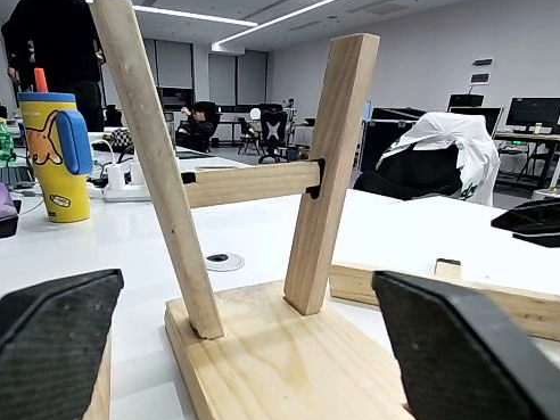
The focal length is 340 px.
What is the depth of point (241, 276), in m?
0.41
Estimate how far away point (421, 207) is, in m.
0.73
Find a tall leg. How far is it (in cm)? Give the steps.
Location: (353, 55)
Edges: (301, 312), (356, 36)
Span in the image = √((356 − 301)² + (312 − 36)²) = 281 px
Actual span ≈ 20.2 cm
Distance from the camera = focal length × actual span / span in the image = 340 × 20.2 / 281 = 24.4 cm
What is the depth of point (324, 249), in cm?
27.1
